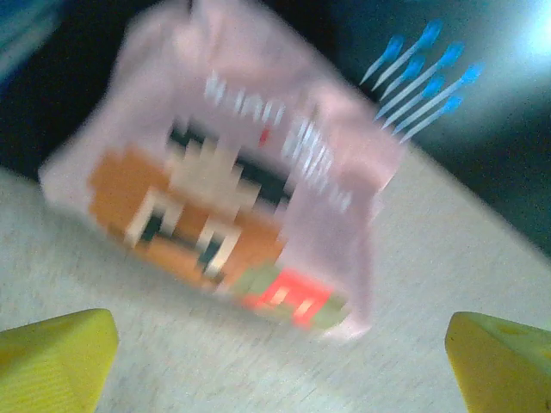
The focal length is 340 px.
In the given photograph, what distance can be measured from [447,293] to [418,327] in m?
0.078

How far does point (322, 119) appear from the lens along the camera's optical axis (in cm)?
25.8

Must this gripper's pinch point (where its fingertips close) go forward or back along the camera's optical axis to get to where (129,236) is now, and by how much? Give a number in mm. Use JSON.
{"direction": "forward", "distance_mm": 81}

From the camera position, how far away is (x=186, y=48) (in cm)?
20.5

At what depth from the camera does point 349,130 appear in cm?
27.3

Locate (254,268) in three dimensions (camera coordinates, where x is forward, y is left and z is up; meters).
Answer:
(0.200, 0.013, -0.037)

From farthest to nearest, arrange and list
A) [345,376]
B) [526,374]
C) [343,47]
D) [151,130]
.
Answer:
1. [343,47]
2. [345,376]
3. [151,130]
4. [526,374]

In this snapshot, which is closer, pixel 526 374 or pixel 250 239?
pixel 526 374

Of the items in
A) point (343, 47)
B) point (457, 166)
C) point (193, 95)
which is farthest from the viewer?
point (457, 166)

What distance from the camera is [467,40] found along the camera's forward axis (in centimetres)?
38.2

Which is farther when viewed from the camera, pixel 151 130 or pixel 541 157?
pixel 541 157

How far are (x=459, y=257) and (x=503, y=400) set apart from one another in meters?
0.444

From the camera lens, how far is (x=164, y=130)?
0.188 metres

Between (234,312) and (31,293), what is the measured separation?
14.0cm

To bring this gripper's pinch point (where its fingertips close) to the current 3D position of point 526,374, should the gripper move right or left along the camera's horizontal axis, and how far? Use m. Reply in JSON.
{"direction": "right", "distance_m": 0.048}

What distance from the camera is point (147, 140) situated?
0.593ft

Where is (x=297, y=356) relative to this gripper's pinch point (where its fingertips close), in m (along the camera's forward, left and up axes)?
(0.192, -0.017, -0.094)

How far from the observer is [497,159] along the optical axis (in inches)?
18.89

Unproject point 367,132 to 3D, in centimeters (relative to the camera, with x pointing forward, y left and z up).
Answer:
(27.6, -7.6, 6.0)

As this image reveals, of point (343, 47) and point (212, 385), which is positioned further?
point (343, 47)

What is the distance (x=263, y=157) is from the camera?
0.215 m

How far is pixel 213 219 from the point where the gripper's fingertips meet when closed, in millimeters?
107

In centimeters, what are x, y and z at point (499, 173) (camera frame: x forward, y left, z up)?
(49.5, -33.5, 4.9)

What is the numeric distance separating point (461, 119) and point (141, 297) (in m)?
0.449

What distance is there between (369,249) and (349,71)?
0.295 m

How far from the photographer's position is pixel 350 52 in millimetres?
436
